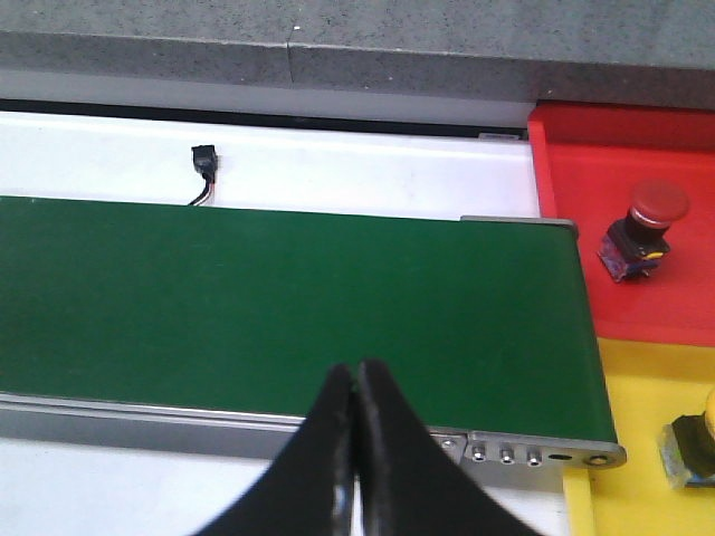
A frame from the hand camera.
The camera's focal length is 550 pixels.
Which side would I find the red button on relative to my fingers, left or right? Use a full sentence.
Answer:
With respect to the fingers, the red button is located on the right.
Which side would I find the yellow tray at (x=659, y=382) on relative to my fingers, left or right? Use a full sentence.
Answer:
With respect to the fingers, the yellow tray is located on the right.
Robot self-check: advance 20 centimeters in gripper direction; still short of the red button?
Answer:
yes
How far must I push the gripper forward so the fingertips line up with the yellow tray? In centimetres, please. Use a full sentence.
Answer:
The approach depth from the fingertips to the yellow tray is about 22.2 centimeters.
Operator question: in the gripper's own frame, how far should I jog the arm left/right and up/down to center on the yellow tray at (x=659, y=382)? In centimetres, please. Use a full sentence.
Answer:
The alignment correction needed for the yellow tray at (x=659, y=382) in the tool frame is 20.0 centimeters to the right and 14.0 centimeters down.
